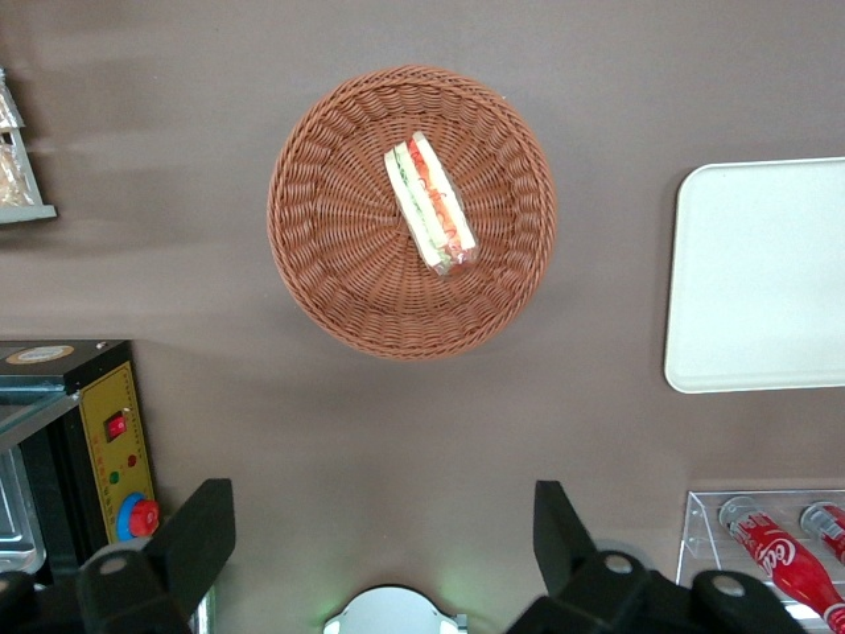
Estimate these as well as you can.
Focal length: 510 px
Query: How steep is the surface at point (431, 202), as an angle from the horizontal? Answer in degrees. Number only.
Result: 42
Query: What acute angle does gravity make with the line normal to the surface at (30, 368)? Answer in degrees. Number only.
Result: 87
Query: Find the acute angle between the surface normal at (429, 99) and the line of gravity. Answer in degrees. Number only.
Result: 62
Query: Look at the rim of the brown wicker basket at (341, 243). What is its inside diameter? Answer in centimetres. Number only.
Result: 27.5
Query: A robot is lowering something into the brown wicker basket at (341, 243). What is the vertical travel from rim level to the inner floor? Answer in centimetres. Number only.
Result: 4.4
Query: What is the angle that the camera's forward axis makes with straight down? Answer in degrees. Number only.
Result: 15
